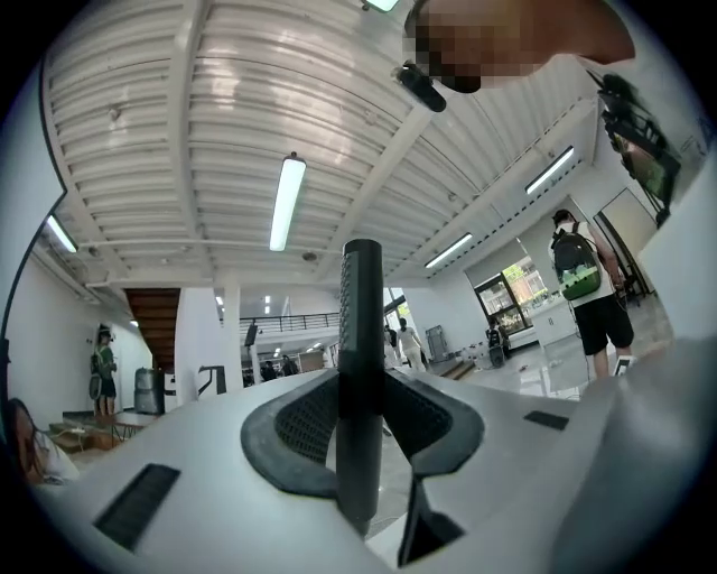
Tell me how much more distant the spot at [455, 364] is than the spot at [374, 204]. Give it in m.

1.79 m.

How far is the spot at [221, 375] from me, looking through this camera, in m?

2.03 m.

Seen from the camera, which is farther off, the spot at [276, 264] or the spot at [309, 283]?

The spot at [309, 283].

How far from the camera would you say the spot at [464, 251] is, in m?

4.31 m.

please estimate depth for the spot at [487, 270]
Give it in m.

4.16 m.

